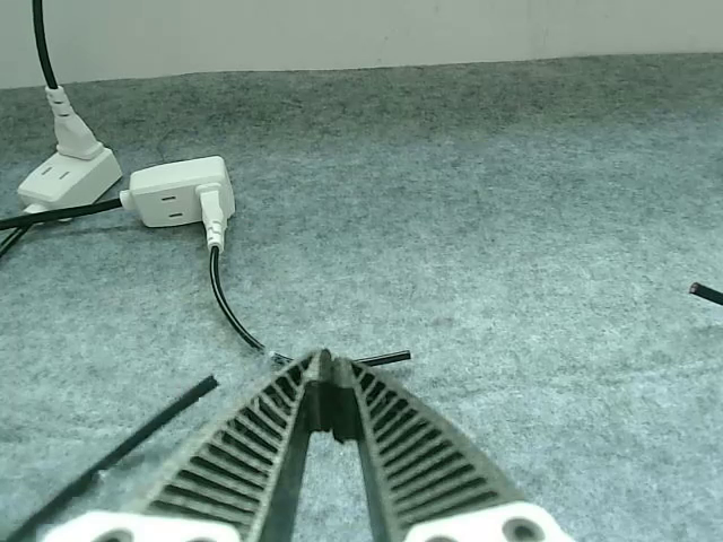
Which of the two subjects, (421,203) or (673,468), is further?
(421,203)

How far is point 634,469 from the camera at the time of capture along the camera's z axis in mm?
189

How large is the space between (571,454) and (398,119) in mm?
249

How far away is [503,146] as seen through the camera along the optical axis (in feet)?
1.10

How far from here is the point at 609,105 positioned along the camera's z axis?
0.37 m

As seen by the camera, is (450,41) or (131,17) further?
(450,41)

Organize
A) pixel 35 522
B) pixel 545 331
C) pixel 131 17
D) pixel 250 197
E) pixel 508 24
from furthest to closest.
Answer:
pixel 508 24 → pixel 131 17 → pixel 250 197 → pixel 545 331 → pixel 35 522

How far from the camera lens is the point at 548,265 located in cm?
26.0

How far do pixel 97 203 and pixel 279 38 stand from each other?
19.4 cm

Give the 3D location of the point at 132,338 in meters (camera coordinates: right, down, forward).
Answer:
(-0.108, 0.030, 0.229)

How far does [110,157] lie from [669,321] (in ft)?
1.01

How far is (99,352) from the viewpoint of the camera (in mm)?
224

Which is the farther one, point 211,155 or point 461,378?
point 211,155

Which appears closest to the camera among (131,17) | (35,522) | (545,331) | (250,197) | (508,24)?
(35,522)

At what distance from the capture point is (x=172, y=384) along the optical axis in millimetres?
213

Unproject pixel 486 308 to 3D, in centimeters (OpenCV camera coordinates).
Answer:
(5.3, 1.7, 24.1)

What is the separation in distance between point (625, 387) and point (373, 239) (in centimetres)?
13.8

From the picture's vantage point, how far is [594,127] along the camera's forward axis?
0.35 meters

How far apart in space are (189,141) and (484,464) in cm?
31.1

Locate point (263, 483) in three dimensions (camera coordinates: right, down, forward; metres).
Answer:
(-0.018, 0.035, 0.084)

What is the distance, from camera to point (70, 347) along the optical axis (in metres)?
0.23

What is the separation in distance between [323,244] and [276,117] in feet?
0.44

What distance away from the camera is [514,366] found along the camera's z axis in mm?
219
